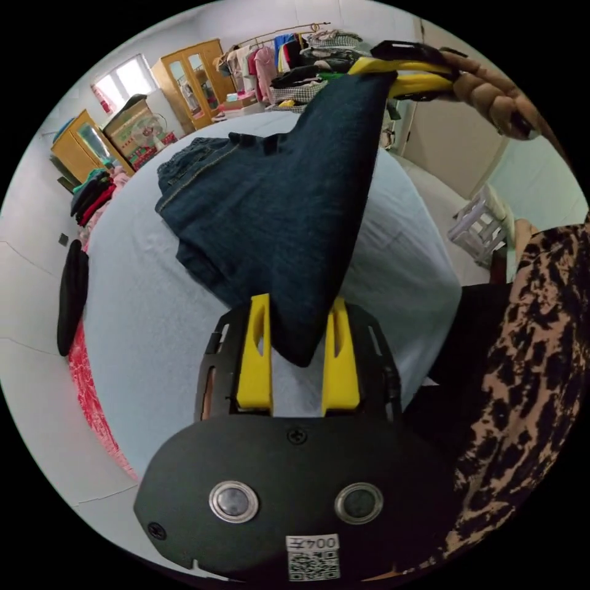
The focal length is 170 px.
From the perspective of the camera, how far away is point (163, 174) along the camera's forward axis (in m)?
0.227

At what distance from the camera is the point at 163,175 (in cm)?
22.7

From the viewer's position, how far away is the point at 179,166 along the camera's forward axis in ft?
0.755
